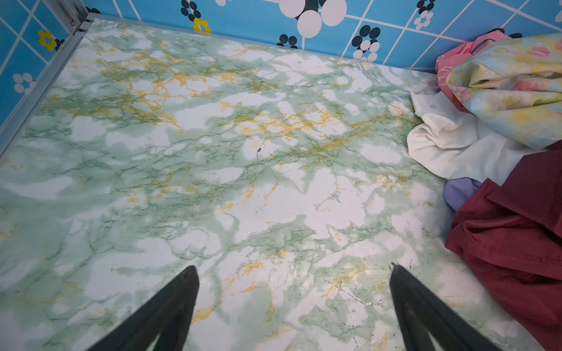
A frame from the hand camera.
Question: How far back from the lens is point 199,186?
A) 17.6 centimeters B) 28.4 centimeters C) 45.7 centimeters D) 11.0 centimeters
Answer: B

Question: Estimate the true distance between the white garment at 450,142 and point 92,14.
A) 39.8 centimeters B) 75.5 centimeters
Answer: B

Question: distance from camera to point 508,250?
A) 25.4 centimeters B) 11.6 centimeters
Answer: A

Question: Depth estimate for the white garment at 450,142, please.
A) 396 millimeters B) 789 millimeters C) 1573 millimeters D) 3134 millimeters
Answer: A

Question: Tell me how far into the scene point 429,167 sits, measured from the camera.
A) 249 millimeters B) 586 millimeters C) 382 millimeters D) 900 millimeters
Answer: C

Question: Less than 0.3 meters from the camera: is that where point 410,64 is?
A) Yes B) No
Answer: B

